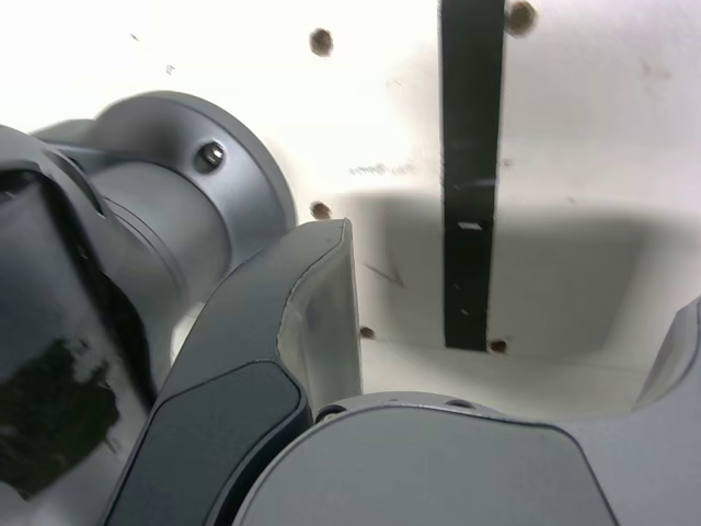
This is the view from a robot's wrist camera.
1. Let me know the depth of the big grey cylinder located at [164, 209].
155 mm.
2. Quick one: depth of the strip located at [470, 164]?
156 mm.
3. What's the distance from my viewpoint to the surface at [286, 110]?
164 mm.
